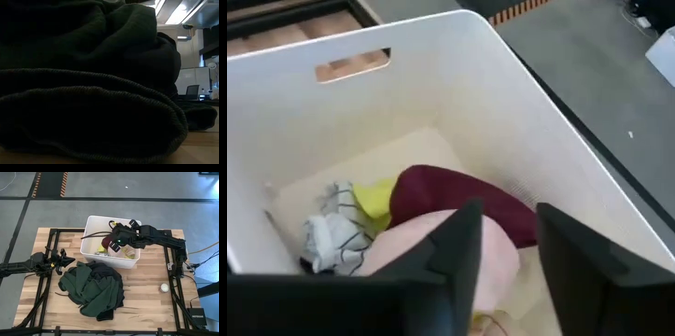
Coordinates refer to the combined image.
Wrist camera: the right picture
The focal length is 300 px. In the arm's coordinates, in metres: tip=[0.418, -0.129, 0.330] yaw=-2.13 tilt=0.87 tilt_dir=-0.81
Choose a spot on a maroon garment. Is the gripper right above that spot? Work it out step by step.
Maroon garment: pixel (453, 190)
Going straight down, the gripper lands at: (418, 295)
Error right in the picture ≈ 0.017 m
Error up in the picture ≈ 0.096 m
Picture right, in the arm's axes = (cos(yaw), sin(yaw)) = (cos(-2.13), sin(-2.13)) = (-0.531, -0.848)
Picture up, in the arm's axes = (-sin(yaw), cos(yaw)) = (0.848, -0.531)
Move = error right × picture right + error up × picture up = 0.017 × (-0.531, -0.848) + 0.096 × (0.848, -0.531) = (0.072, -0.065) m
Target = tip + move = (0.418, -0.129) + (0.072, -0.065) = (0.490, -0.194) m
Distance to move = √(0.072² + (-0.065)²) = 0.097 m
Lined up (within 0.02 m)? 0.097 ≥ 0.02, so no
